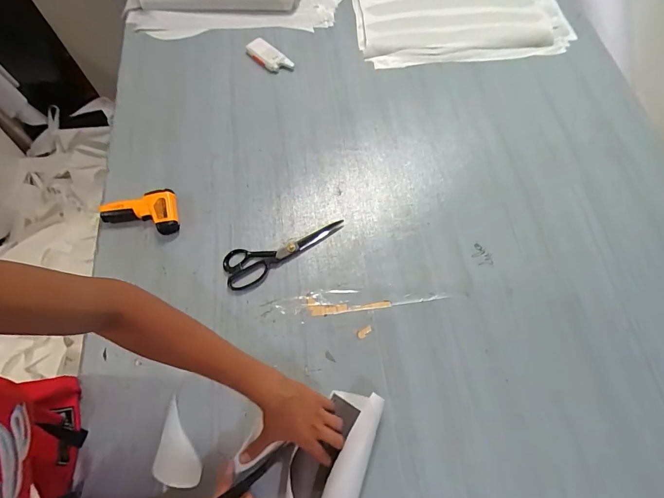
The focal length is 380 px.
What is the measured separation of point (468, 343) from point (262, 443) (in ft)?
1.25

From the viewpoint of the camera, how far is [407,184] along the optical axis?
2.655 ft

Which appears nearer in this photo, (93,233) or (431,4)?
(431,4)

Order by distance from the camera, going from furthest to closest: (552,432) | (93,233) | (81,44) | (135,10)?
(93,233), (81,44), (135,10), (552,432)

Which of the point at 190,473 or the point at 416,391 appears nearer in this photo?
the point at 190,473

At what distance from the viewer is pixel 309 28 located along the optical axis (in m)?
1.00

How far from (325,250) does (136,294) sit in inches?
14.53

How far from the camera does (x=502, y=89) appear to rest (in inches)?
39.14

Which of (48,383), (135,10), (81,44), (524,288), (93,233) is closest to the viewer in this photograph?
(48,383)

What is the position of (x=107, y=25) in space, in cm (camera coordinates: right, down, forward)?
(-69.0, -68.9, 115.9)

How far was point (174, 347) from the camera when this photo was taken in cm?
44.4

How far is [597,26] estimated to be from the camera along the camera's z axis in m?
1.00

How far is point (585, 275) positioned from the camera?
0.71m

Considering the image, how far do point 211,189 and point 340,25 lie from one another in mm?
582

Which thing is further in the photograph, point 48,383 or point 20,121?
point 20,121

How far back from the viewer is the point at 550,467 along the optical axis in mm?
596

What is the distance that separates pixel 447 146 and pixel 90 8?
3.718 feet

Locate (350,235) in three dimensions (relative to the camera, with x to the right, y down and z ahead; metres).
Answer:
(0.037, -0.027, 0.757)

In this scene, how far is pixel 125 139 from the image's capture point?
33.15 inches

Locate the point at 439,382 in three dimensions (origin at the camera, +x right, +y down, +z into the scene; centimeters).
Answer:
(18.5, 23.2, 65.3)

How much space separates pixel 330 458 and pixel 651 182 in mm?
1125

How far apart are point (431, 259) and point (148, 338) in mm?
514

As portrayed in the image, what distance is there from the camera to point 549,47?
0.98 m
